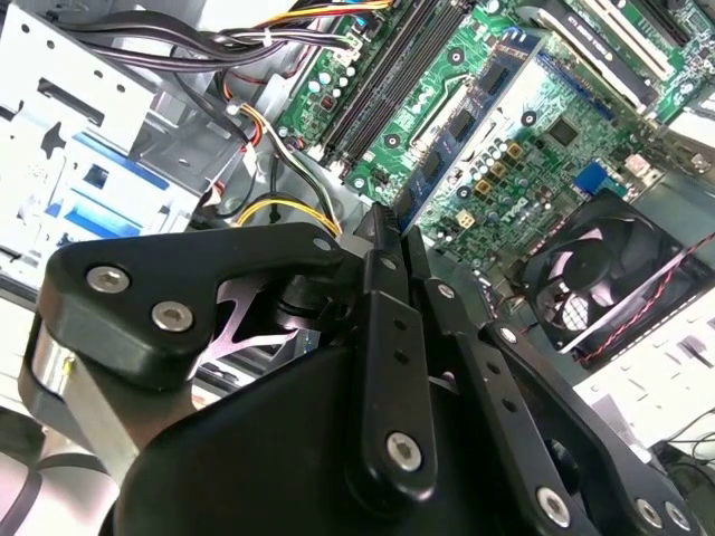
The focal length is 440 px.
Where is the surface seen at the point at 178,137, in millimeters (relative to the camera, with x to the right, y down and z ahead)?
(-100, -71, 247)

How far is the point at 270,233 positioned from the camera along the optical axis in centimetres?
10.7

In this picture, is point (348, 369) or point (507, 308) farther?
point (507, 308)

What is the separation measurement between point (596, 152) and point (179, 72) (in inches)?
12.23

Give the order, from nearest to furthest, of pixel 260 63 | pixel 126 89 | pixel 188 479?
pixel 188 479, pixel 126 89, pixel 260 63

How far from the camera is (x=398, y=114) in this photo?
33.6 cm

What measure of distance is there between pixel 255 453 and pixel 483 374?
48 mm

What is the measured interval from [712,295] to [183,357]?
0.889ft

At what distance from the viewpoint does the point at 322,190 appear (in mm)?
365

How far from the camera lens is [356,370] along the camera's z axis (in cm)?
8.1

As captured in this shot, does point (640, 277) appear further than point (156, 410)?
Yes

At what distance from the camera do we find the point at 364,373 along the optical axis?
0.075 m

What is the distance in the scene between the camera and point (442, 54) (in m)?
0.314

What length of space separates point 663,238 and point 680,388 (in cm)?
36.0

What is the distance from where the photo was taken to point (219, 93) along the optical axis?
11.92 inches

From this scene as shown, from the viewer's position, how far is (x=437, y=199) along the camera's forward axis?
1.223 ft

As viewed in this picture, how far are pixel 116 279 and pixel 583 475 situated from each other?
9.7 cm

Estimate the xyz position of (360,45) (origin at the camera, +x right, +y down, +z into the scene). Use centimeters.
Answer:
(0.3, -14.8, 29.5)

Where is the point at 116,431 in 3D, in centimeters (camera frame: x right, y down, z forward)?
(-3.6, 2.5, 6.5)

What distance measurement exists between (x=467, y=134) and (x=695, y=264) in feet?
0.613

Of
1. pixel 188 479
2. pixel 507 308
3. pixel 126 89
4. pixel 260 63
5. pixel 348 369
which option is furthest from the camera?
pixel 507 308

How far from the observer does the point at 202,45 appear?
9.39 inches

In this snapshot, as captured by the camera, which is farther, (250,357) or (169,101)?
(169,101)
